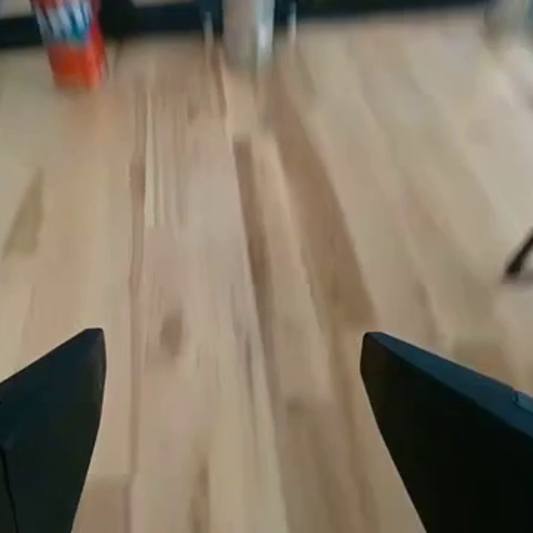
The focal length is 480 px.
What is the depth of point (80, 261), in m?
0.410
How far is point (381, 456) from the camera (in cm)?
29.9
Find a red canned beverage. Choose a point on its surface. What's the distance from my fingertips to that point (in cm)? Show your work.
Where the fingertips would meet: at (247, 348), depth ≈ 10.9 cm
Red canned beverage: at (80, 59), depth ≈ 53.3 cm
Forward = object depth - fingertip depth = 53.3 - 10.9 = 42.4 cm
Right of the fingertips ≈ -14.4 cm
Down from the fingertips ≈ -24.9 cm
Straight-line distance = √(forward² + right² + down²) = √(42.4² + (-14.4)² + (-24.9)²) = 51.2 cm
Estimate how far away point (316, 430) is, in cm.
31.1
